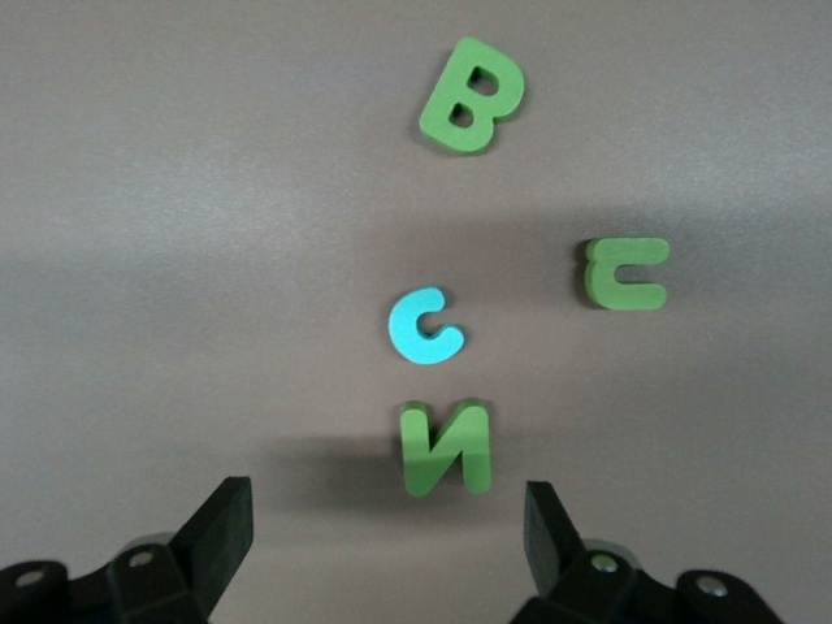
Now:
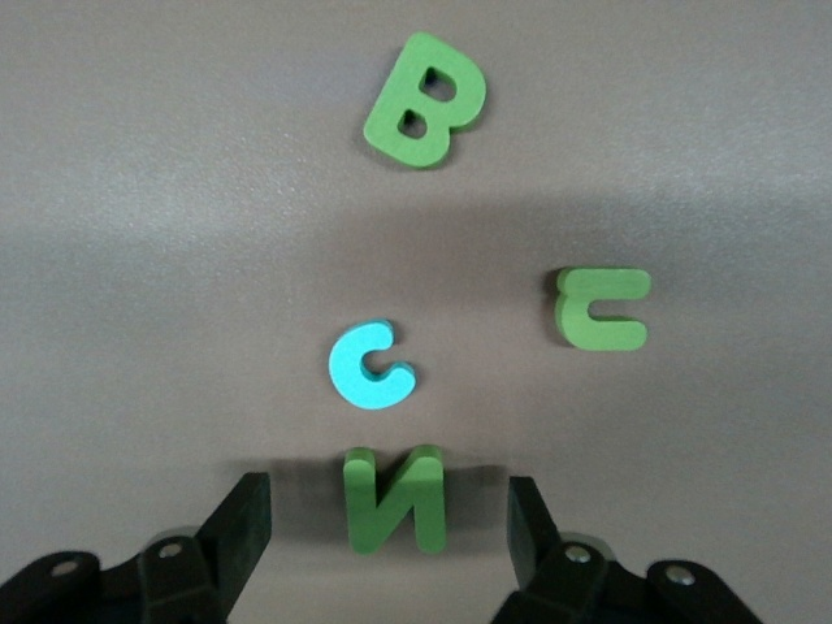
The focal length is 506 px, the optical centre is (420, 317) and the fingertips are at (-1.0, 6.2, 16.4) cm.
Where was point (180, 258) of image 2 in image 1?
[256, 236]
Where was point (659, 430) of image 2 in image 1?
[679, 384]
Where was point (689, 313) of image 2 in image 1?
[704, 279]
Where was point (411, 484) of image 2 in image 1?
[459, 432]
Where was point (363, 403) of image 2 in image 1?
[418, 359]
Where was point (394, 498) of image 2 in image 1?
[445, 444]
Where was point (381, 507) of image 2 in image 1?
[433, 452]
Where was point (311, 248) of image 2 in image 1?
[371, 225]
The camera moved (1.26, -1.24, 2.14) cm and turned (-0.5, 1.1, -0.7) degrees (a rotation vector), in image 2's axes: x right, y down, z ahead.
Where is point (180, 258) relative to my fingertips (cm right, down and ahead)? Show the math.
In image 1: (256, 236)
Lens distortion: small
Without the rotation = (256, 236) rotated by (0.5, -1.1, 0.7) degrees = (246, 229)
Disparity in x = 246 - 180 = 66 px
Pixels from centre = 246 - 420 = -174 px
Depth = (focal length · move right - pixels from centre · move ahead) / disparity = (506 · 1.26 - (-174) · 2.14) / 66 = (637.56 - (-372.36)) / 66 = 1009.92 / 66 = 15.3 cm
Right of the camera = (x - centre x) · depth / focal length = (180 - 420) · 15.3 / 506 = -7.3 cm
Down from the camera = (y - centre y) · depth / focal length = (258 - 317) · 15.3 / 506 = -1.8 cm
From the fingertips = (right, down, depth) - fingertips = (-7.3, -1.8, 15.3) - (-1.0, 6.2, 16.4) = (-6.3, -8.0, -1.1) cm
Would the fingertips close on that exact spot? no
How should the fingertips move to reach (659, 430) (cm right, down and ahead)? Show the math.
In image 1: (679, 384)
Lens distortion: small
Without the rotation = (679, 384) rotated by (0.5, -1.1, 0.7) degrees = (666, 382)
Disparity in y = 382 - 430 = -48 px
Pixels from centre = 382 - 317 = 65 px
Depth = (focal length · move down - pixels from centre · move ahead) / disparity = (506 · (-1.24) - 65 · 2.14) / (-48) = (-627.44 - 139.1) / (-48) = -766.54 / (-48) = 16.0 cm
Right of the camera = (x - centre x) · depth / focal length = (659 - 420) · 16.0 / 506 = 7.6 cm
Down from the camera = (y - centre y) · depth / focal length = (430 - 317) · 16.0 / 506 = 3.6 cm
From the fingertips = (right, down, depth) - fingertips = (7.6, 3.6, 16.0) - (-1.0, 6.2, 16.4) = (8.6, -2.6, -0.4) cm
Would the fingertips close on that exact spot? no
